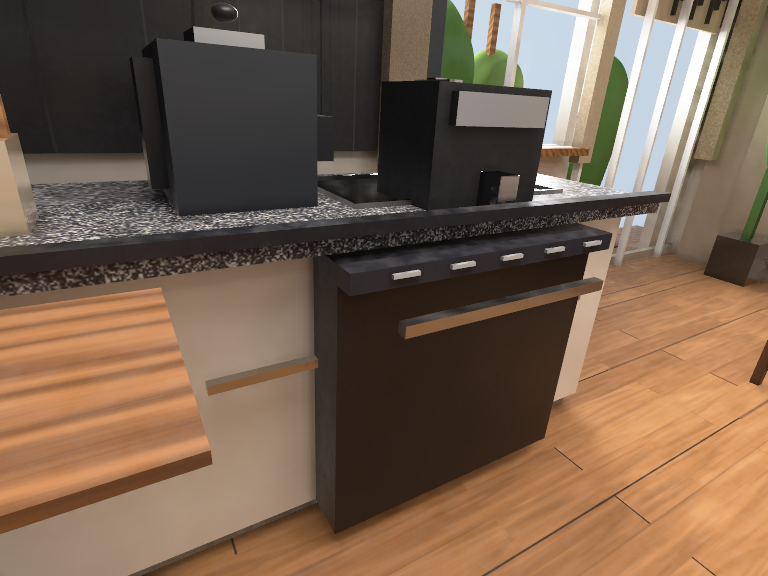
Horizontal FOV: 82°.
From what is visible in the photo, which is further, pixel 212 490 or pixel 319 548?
pixel 319 548

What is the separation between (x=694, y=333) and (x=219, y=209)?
114.41 inches

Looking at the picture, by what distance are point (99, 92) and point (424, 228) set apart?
146.7 centimetres

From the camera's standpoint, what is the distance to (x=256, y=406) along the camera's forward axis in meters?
1.149

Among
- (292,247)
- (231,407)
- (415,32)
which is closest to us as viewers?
(292,247)

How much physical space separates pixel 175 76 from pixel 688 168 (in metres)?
4.588

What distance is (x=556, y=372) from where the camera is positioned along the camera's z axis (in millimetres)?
1566

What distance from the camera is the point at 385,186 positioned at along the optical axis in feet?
4.497

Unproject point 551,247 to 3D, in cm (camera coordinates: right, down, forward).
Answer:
(45.3, -11.0, 120.6)

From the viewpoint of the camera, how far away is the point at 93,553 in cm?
106.5

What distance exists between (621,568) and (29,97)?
249.4 cm

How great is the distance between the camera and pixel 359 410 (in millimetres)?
1145

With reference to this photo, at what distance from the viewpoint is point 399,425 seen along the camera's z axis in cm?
124.5

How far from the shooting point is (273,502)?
1.299m

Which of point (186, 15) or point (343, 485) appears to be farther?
point (186, 15)

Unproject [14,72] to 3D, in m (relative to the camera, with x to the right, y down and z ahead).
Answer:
(-1.288, -0.751, 1.553)

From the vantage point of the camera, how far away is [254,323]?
1.061 m

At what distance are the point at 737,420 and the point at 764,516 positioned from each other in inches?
22.93

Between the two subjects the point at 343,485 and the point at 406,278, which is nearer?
the point at 406,278

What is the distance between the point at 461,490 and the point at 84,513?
1103 mm

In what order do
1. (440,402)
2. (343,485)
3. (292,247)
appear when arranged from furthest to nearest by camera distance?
(440,402) > (343,485) > (292,247)

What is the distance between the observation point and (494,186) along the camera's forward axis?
47.54 inches

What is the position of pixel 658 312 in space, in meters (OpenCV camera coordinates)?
(1.863, 0.166, 3.023)
